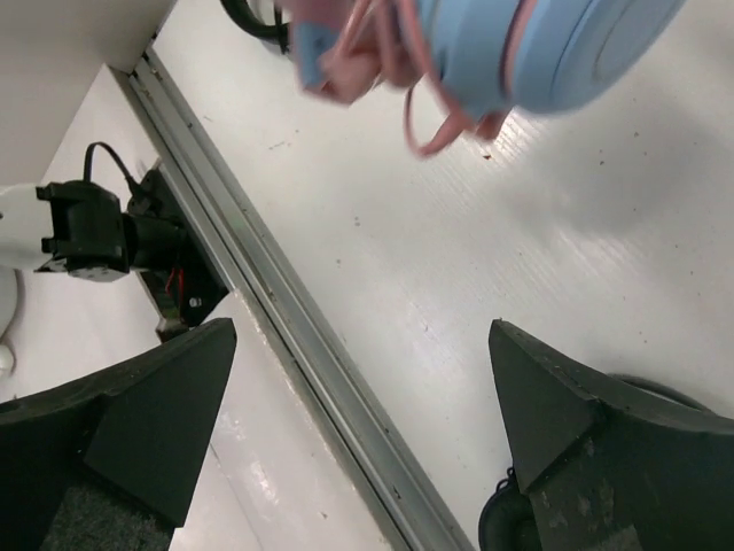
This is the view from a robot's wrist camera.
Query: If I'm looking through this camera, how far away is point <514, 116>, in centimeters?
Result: 33.6 cm
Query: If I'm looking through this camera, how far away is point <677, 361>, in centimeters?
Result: 28.1 cm
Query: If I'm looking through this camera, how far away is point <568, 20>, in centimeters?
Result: 11.0 cm
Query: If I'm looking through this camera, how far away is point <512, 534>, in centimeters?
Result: 28.7 cm
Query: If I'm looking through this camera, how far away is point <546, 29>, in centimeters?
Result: 11.2 cm
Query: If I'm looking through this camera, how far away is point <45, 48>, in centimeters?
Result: 56.1 cm
